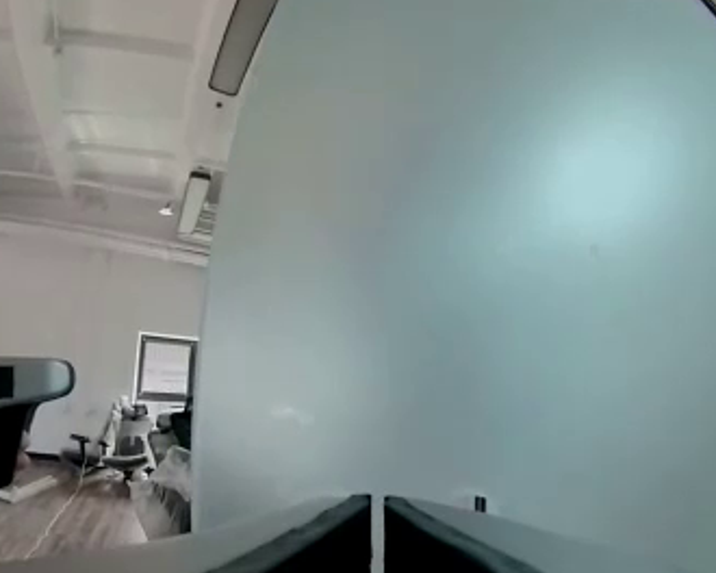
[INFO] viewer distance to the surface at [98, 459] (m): 2.97
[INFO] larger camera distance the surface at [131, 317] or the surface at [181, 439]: surface at [131, 317]
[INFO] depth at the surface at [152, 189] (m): 4.22
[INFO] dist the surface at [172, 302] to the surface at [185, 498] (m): 4.15
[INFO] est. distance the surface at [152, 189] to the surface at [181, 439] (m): 3.52
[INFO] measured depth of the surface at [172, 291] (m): 4.64
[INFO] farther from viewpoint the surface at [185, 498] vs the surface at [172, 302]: surface at [172, 302]
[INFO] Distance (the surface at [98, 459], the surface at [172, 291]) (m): 2.54
